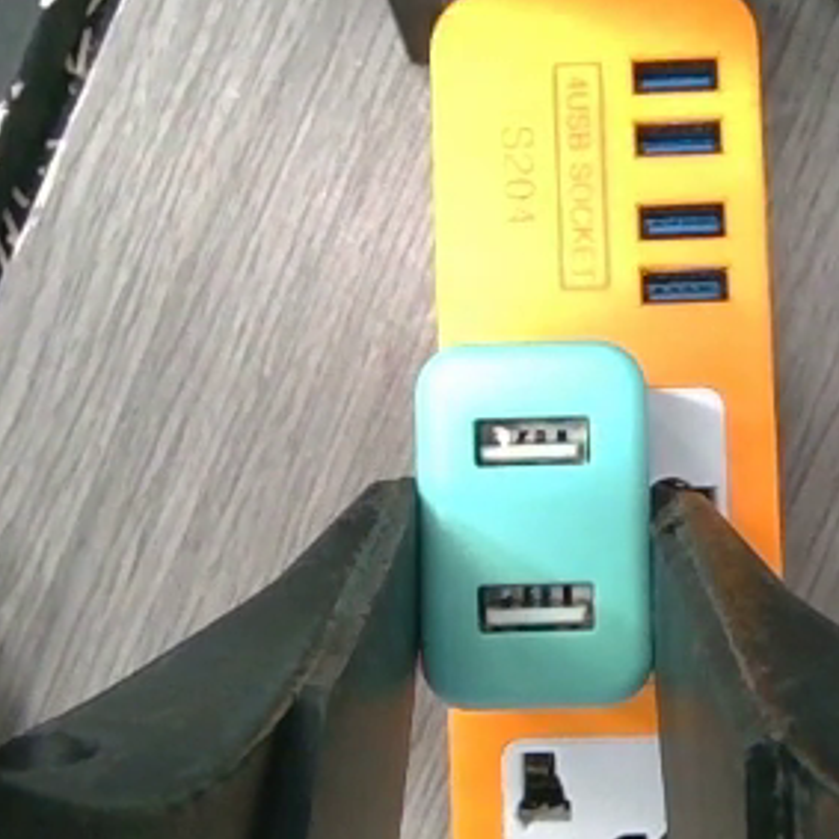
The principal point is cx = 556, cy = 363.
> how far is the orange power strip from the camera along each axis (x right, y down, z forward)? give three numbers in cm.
(0.9, -2.3, 18.3)
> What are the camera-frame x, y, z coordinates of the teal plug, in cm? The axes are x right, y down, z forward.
(-0.3, 1.6, 13.3)
